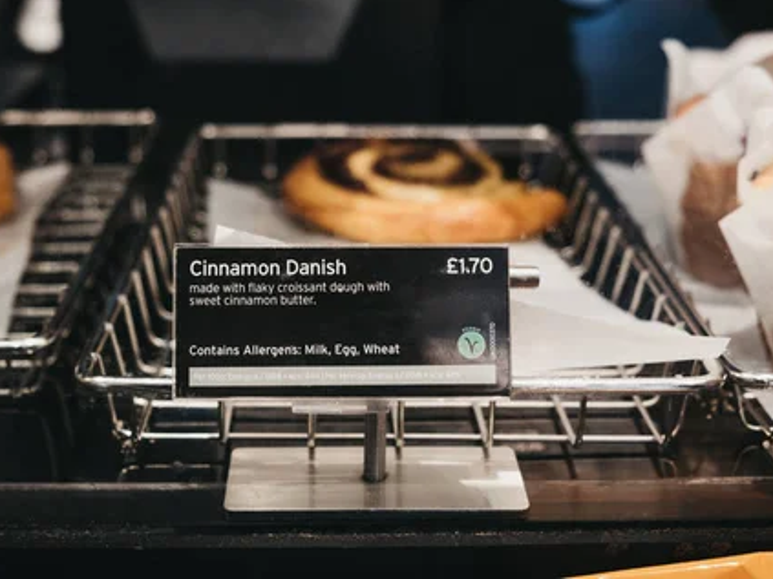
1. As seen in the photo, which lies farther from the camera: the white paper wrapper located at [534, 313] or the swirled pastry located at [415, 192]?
The swirled pastry is farther.
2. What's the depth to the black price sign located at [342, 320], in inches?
That's 21.4 inches.
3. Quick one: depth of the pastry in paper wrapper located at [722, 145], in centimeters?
Looks like 68.9 centimeters.
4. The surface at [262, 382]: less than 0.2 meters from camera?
no
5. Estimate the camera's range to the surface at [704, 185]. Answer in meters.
Roughly 0.696 meters.
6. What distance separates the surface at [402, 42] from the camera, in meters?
Close to 0.902 meters.
